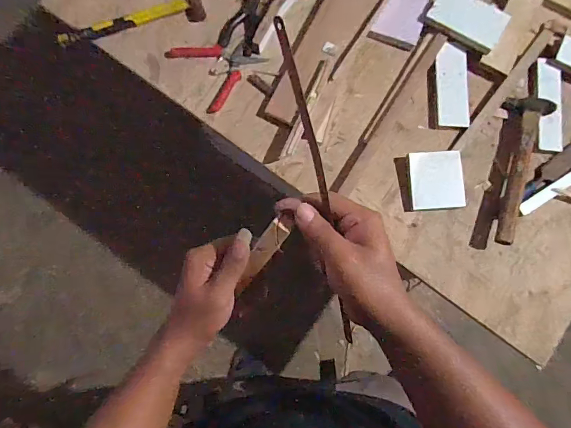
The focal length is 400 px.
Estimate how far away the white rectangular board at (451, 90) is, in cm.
82.6
